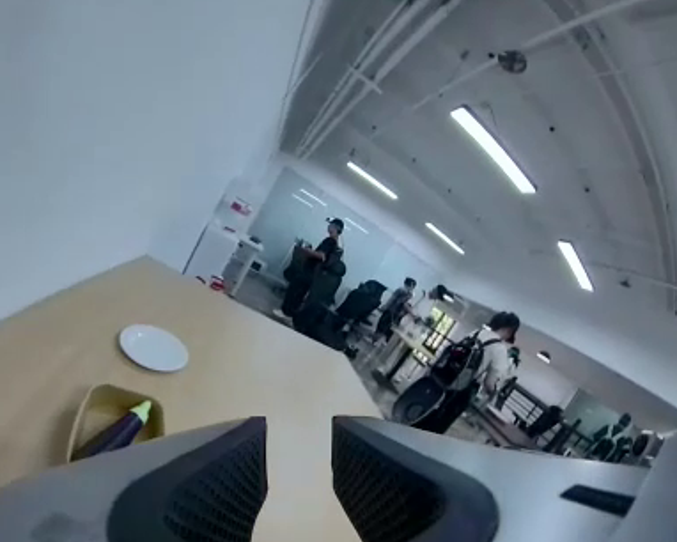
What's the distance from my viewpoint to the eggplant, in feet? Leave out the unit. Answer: 0.7
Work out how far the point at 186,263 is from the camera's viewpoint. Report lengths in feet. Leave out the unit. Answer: 6.2
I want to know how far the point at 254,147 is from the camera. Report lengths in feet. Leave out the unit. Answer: 6.8
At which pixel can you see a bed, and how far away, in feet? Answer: can't see any bed
